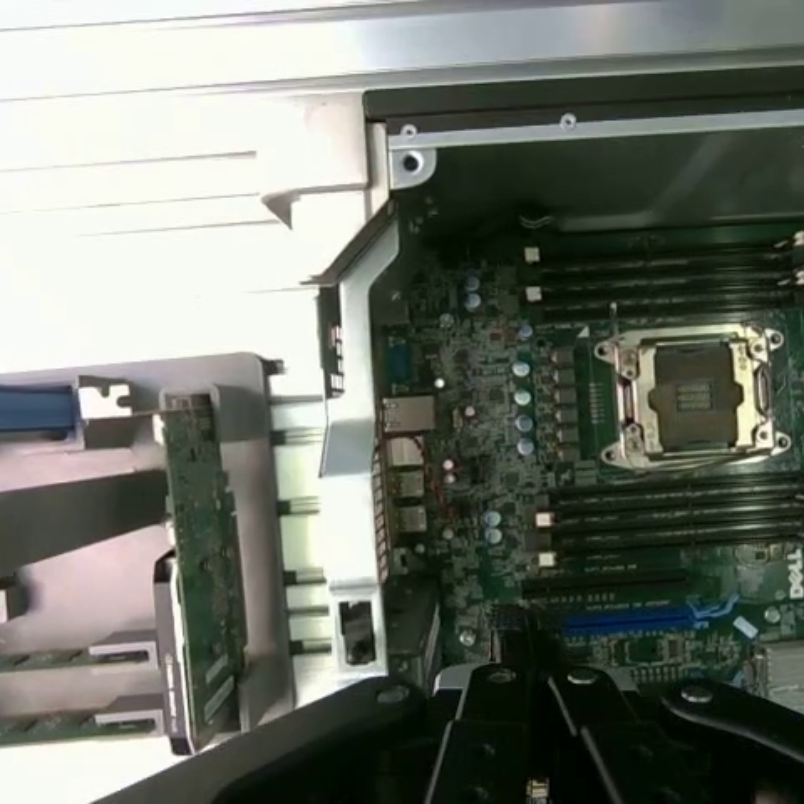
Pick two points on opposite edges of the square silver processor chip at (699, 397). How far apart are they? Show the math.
True span: about 8.2 cm
Edges: (617, 402), (769, 393)
Span in pixels = sqrt((769 - 617)^2 + (402 - 393)^2) = 152 px
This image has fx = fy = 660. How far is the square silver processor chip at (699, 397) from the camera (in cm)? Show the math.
Distance from the camera = focal length * true span / span in pixels = 660 * 8.2 / 152 = 35.6 cm
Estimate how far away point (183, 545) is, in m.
0.292
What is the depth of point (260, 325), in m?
0.371
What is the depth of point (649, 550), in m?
0.355
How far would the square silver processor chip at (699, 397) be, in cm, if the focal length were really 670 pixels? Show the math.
Distance from the camera = focal length * true span / span in pixels = 670 * 8.2 / 152 = 36.1 cm
